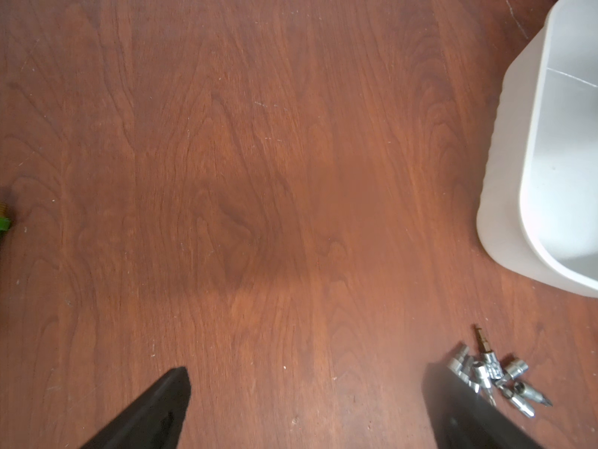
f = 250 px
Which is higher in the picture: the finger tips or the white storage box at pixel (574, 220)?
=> the white storage box at pixel (574, 220)
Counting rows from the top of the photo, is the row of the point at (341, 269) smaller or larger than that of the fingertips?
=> smaller
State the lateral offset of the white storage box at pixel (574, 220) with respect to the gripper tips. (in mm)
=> 269mm right
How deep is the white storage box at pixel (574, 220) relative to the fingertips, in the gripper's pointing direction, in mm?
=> 168mm
